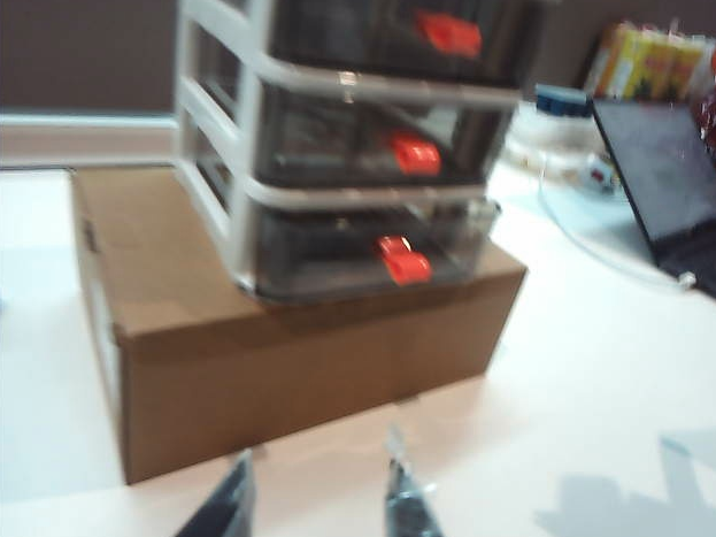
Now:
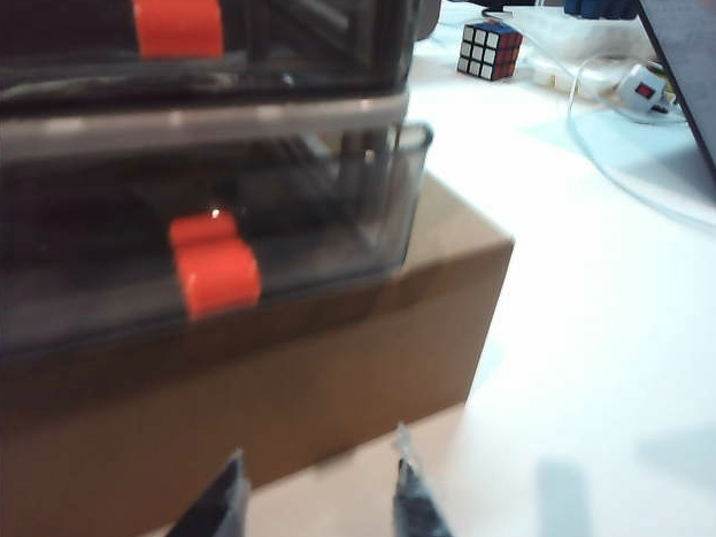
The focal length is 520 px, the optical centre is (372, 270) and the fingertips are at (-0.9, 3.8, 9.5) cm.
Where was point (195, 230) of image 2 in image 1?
[392, 247]
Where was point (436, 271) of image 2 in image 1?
[484, 282]
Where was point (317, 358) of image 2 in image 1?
[417, 326]
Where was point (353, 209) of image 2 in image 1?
[442, 244]
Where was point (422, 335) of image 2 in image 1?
[470, 321]
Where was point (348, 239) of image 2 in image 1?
[443, 259]
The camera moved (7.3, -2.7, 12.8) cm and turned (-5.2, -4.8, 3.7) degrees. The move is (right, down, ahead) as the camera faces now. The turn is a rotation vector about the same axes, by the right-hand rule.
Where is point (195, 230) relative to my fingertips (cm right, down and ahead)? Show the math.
Same point in image 1: (392, 247)
Lens distortion: small
Corrected for the turn = (392, 247) rotated by (5.2, 4.8, -3.7) degrees = (433, 196)
Shift in x = 433 - 195 = 238 px
Pixels from centre = 433 - 372 = 61 px
Depth = (focal length · move right - pixels from centre · move ahead) / shift = (520 · 7.3 - 61 · 12.8) / 238 = (3796 - 780.8) / 238 = 3015.2 / 238 = 12.7 cm
Right of the camera = (x - centre x) · depth / focal length = (195 - 372) · 12.7 / 520 = -4.3 cm
Down from the camera = (y - centre y) · depth / focal length = (230 - 270) · 12.7 / 520 = -1.0 cm
Offset = (right, down, depth) - fingertips = (-4.3, -1.0, 12.7) - (-0.9, 3.8, 9.5) = (-3.4, -4.8, 3.2) cm
If I closed now, would that point be between the fingertips? no
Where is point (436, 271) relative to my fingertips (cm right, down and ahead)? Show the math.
Same point in image 1: (484, 282)
Lens distortion: small
Corrected for the turn = (484, 282) rotated by (5.2, 4.8, -3.7) degrees = (530, 226)
Shift in x = 530 - 436 = 94 px
Pixels from centre = 530 - 372 = 158 px
Depth = (focal length · move right - pixels from centre · move ahead) / shift = (520 · 7.3 - 158 · 12.8) / 94 = (3796 - 2022.4) / 94 = 1773.6 / 94 = 18.9 cm
Right of the camera = (x - centre x) · depth / focal length = (436 - 372) · 18.9 / 520 = 2.3 cm
Down from the camera = (y - centre y) · depth / focal length = (271 - 270) · 18.9 / 520 = 0.0 cm
Offset = (right, down, depth) - fingertips = (2.3, 0.0, 18.9) - (-0.9, 3.8, 9.5) = (3.2, -3.8, 9.4) cm
If I closed now, would that point be between the fingertips? no
